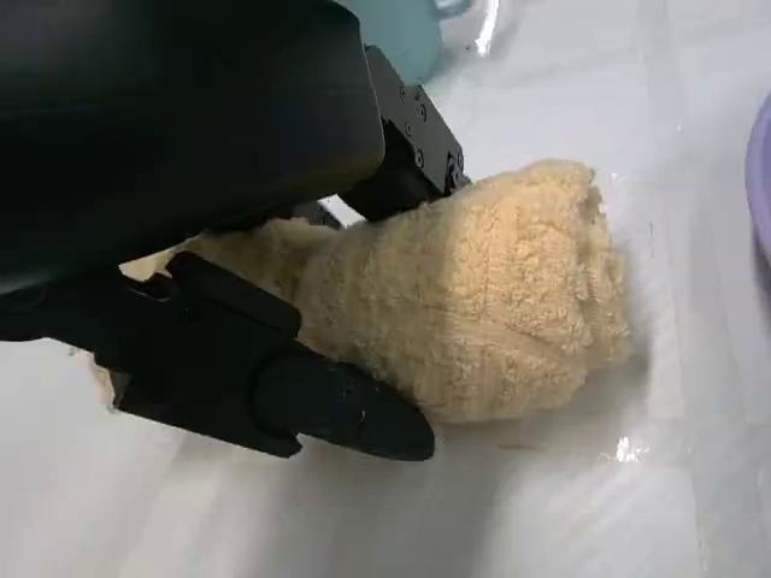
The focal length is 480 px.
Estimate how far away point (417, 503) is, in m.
0.13
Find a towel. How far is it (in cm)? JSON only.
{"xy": [506, 300], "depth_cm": 10.6}
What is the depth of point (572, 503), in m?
0.12
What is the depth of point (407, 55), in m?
0.26
